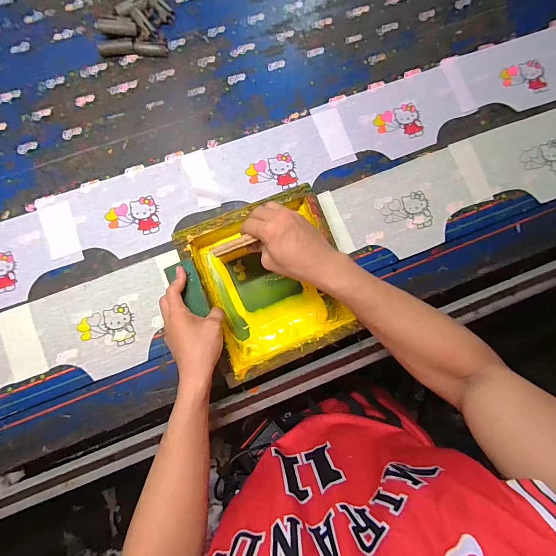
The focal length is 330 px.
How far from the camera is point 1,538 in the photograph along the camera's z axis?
1.316m

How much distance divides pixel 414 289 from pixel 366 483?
30.4 cm

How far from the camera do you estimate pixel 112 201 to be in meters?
0.530

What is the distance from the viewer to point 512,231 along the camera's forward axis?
0.573 m

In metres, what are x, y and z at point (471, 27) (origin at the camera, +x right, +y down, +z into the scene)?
(0.356, -0.463, 0.600)

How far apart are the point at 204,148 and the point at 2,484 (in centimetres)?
62.5

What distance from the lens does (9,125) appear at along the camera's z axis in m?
0.535

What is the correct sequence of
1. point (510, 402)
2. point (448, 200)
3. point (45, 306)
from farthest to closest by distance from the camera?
point (448, 200) > point (45, 306) > point (510, 402)

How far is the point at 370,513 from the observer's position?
1.028ft

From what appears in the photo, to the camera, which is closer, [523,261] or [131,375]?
[131,375]

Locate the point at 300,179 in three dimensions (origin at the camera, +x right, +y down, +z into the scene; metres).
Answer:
(0.037, -0.169, 0.552)

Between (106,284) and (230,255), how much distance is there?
0.205 meters

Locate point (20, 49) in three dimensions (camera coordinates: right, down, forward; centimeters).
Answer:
(-45.4, -40.3, 55.1)

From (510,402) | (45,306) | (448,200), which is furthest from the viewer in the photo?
(448,200)

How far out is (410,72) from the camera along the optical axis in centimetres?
58.3

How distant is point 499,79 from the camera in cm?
58.7

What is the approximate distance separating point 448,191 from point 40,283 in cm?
69.3

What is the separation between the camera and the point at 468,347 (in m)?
0.368

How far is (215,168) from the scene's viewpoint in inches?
21.43

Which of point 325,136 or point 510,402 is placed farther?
point 325,136

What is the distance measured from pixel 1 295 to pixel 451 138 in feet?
2.596

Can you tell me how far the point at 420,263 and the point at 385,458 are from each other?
0.306 meters

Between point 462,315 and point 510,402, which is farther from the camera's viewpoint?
point 462,315
